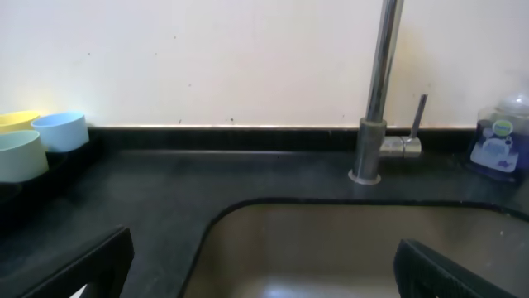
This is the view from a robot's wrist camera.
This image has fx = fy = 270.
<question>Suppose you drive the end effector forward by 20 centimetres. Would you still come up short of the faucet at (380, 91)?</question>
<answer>yes</answer>
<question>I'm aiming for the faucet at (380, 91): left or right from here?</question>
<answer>right</answer>
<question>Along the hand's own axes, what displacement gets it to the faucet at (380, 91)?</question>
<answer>15.4 centimetres right / 2.8 centimetres down / 29.3 centimetres forward</answer>
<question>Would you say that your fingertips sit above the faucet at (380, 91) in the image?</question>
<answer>no</answer>
